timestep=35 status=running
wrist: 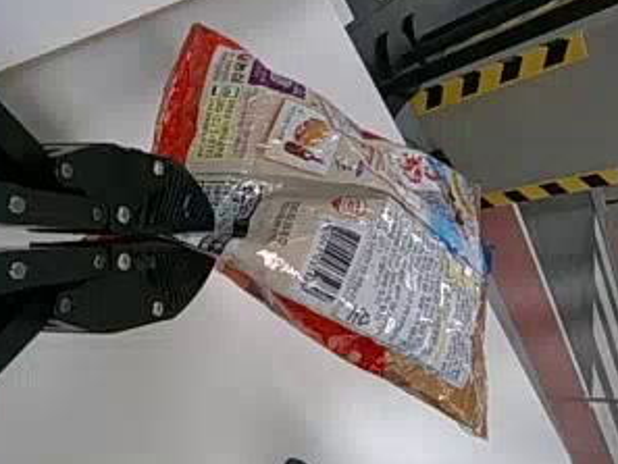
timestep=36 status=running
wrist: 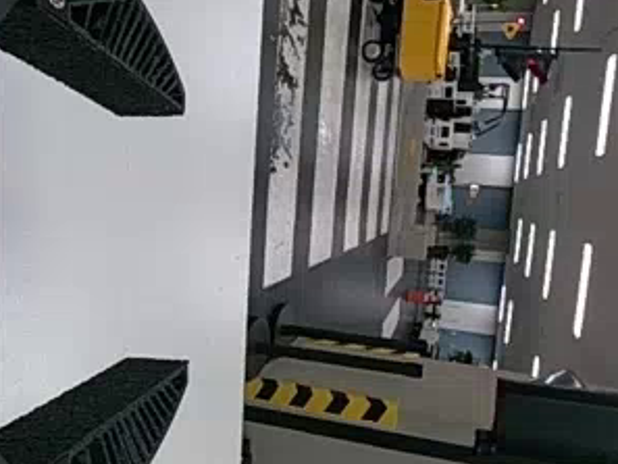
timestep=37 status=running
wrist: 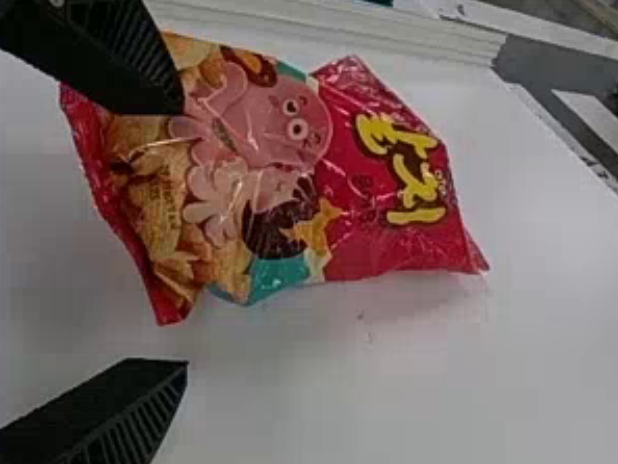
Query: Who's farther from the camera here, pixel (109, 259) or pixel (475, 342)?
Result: Pixel (475, 342)
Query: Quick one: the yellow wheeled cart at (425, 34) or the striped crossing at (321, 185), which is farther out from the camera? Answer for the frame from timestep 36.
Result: The yellow wheeled cart
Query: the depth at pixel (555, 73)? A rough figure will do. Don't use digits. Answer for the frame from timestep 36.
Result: Twenty-eight feet
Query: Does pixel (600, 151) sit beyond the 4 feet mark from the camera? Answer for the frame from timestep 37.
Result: Yes
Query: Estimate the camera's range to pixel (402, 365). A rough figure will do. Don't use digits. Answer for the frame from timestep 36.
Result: Seven feet
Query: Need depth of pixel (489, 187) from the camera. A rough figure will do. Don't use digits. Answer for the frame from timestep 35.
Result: Seven feet
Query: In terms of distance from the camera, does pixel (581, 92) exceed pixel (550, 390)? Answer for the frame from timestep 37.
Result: Yes
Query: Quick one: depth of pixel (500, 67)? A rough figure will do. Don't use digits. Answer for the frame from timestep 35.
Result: Six feet
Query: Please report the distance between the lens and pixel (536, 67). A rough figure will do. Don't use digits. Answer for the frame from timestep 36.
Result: Eighteen feet
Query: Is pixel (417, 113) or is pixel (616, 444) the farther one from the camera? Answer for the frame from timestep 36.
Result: Pixel (417, 113)
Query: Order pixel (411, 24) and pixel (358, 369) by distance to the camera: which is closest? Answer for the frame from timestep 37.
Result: Pixel (358, 369)
